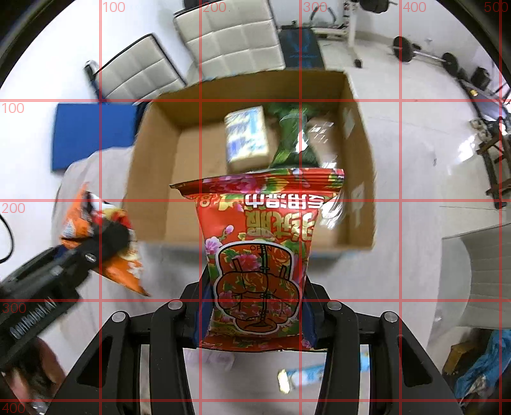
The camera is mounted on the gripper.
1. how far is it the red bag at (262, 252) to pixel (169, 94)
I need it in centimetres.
38.9
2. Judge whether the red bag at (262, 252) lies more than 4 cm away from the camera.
Yes.
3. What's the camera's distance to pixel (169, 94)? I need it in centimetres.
31.2
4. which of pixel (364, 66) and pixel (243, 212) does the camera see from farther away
pixel (364, 66)
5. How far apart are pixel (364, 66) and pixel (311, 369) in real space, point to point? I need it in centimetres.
203.2
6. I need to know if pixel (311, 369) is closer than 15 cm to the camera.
No.
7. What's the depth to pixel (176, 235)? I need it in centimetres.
35.7
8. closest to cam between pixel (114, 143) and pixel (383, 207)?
pixel (383, 207)
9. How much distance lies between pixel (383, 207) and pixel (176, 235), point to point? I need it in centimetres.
39.1
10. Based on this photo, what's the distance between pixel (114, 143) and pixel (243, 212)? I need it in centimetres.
103.4
